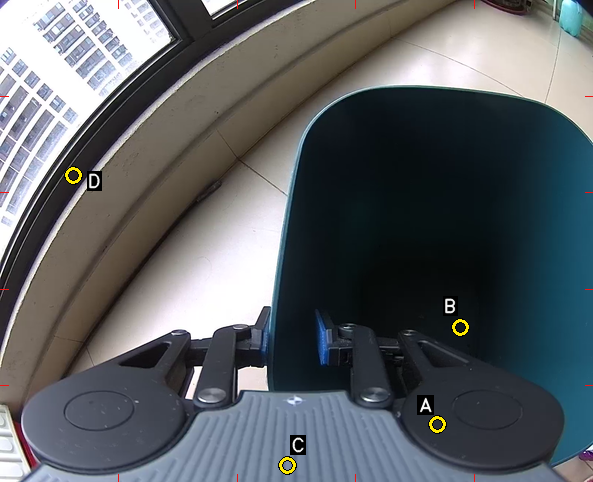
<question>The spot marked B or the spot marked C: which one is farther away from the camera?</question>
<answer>the spot marked B</answer>
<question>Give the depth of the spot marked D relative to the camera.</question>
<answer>approximately 15.0 in</answer>
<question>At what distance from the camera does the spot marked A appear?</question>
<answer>approximately 1.9 in</answer>
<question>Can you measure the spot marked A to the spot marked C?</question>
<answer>approximately 1.3 in</answer>
